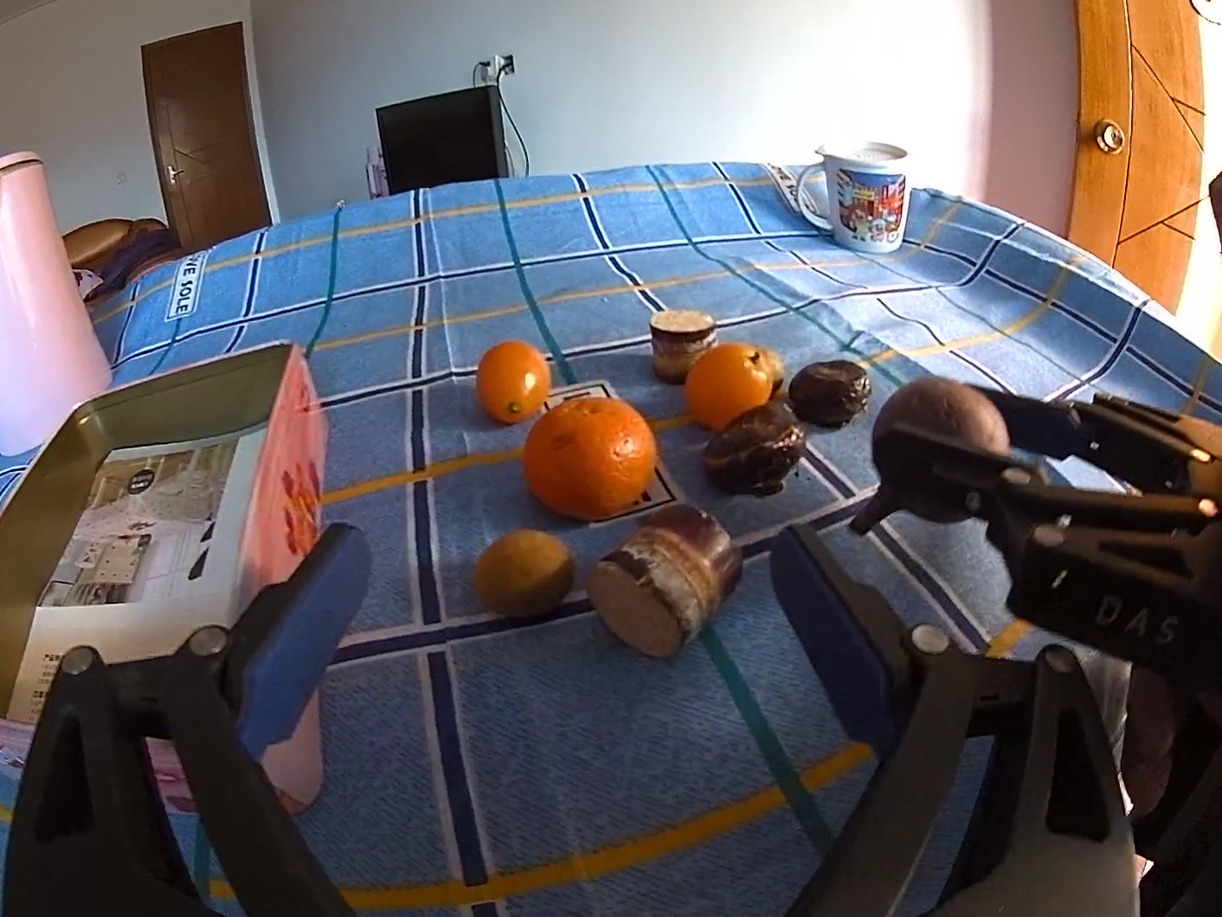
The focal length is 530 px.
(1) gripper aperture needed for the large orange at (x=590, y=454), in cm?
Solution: About 4.5 cm
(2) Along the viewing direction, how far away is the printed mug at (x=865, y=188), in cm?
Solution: About 40.2 cm
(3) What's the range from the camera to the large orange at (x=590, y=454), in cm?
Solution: About 17.1 cm
